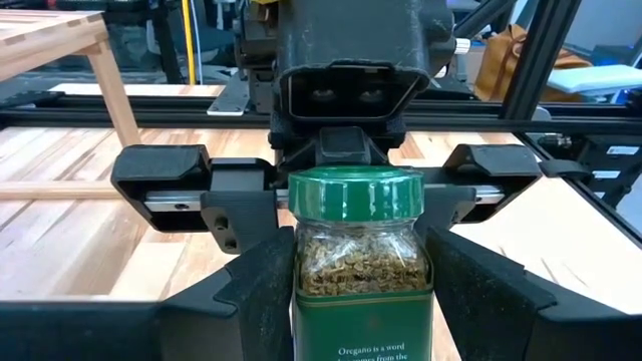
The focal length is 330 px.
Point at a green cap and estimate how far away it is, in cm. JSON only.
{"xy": [344, 194], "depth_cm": 8.7}
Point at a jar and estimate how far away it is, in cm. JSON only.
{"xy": [364, 270], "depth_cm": 8.8}
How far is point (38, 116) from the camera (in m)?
0.454
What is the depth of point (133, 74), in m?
2.952
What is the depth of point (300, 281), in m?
0.091
